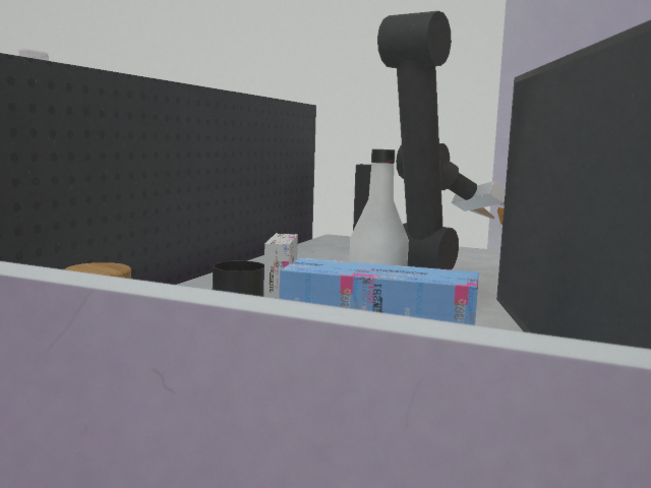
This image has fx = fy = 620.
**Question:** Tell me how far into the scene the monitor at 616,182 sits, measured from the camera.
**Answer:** around 51.4 centimeters

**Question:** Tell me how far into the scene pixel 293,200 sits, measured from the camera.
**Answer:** around 194.6 centimeters

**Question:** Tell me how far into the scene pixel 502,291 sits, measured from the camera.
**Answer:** around 90.7 centimeters

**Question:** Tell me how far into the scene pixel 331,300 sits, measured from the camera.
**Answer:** around 52.1 centimeters

